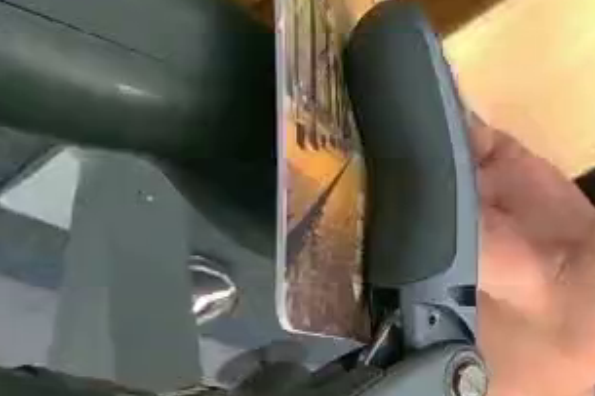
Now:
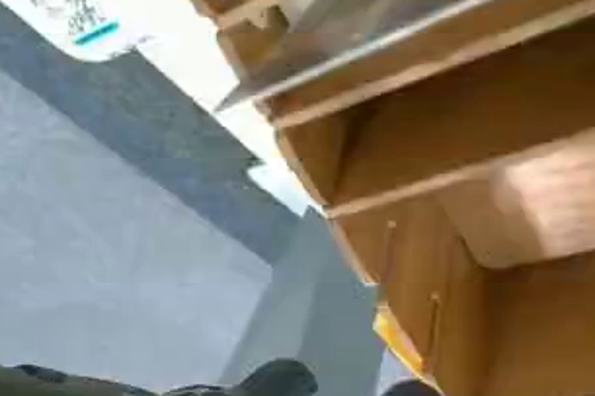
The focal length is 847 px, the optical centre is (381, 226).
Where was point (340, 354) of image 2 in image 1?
[154, 333]
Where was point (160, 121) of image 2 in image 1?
out of view
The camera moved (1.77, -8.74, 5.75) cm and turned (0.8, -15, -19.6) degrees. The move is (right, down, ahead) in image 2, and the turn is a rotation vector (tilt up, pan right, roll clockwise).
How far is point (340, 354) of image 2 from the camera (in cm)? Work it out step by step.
Match in image 1: (154, 333)
Lens distortion: small
Corrected for the turn = (154, 333) rotated by (-0.8, 15, 19.6) degrees = (353, 298)
Parallax in y = 298 - 354 = -56 px
Pixels from centre = 298 - 226 = 72 px
Depth = (focal length · move down - pixels from centre · move ahead) / parallax = (847 · (-8.74) - 72 · 5.75) / (-56) = (-7402.78 - 414) / (-56) = -7816.78 / (-56) = 139.6 cm
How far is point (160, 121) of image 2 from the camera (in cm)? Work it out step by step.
Match in image 1: out of view, so can't triangulate
Depth by eye ≈ 162.9 cm
